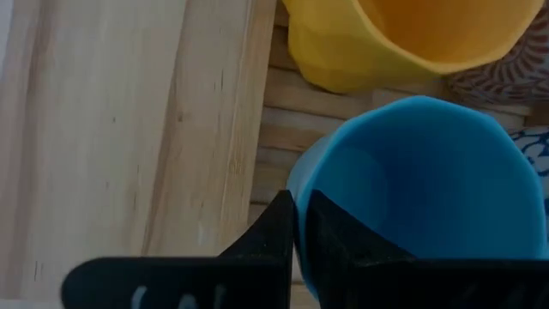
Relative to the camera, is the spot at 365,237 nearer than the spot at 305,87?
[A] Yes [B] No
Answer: [A] Yes
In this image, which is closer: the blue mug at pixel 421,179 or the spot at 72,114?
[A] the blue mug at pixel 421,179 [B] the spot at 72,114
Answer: [A] the blue mug at pixel 421,179
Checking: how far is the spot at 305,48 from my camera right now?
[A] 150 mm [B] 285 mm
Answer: [A] 150 mm
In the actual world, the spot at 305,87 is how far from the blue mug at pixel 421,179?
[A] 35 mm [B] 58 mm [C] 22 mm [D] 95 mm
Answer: [D] 95 mm
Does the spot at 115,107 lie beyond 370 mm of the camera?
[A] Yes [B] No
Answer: [B] No
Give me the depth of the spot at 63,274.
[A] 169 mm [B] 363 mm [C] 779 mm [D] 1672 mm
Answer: [A] 169 mm
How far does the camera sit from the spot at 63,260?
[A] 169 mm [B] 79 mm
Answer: [A] 169 mm
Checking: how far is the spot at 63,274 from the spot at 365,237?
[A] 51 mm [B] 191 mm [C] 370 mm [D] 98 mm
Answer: [B] 191 mm
